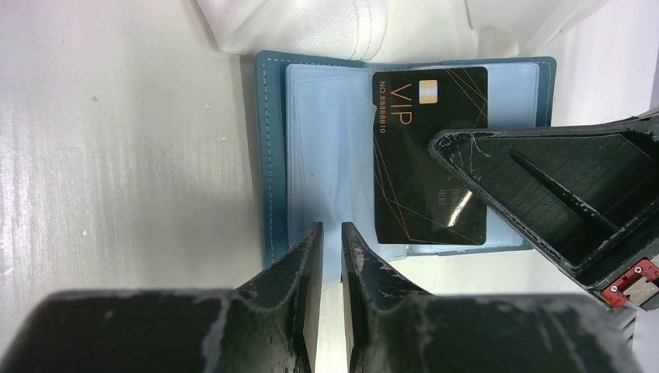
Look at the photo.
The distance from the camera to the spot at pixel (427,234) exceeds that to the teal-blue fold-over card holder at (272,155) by 3.4 centimetres.
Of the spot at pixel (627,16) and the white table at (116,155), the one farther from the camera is the spot at pixel (627,16).
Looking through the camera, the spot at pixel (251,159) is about 13.5 centimetres away.
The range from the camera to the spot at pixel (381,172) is 16.5 centimetres.
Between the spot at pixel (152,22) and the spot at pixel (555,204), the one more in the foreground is the spot at pixel (152,22).
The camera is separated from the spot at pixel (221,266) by 13.4 centimetres.
